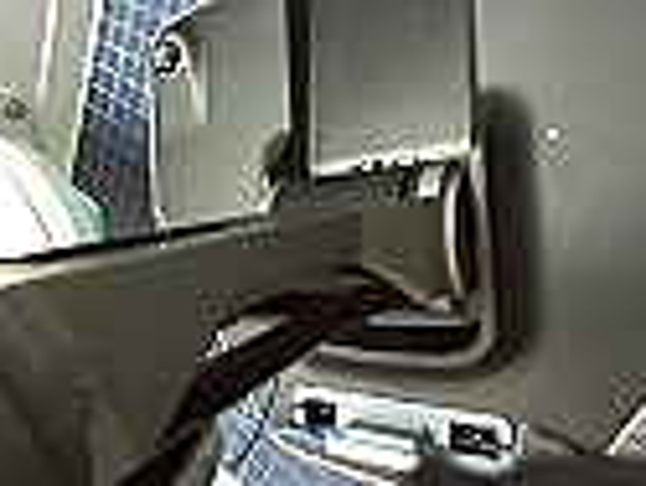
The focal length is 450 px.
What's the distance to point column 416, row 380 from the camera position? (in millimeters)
Roughly 468mm from the viewpoint.
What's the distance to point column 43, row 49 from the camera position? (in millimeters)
Roughly 974mm from the viewpoint.
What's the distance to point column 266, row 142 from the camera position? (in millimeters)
Roughly 522mm from the viewpoint.
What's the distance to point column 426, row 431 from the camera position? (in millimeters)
Roughly 451mm from the viewpoint.
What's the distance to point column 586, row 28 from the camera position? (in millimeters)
Roughly 374mm from the viewpoint.
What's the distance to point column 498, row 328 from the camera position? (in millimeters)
Roughly 425mm from the viewpoint.
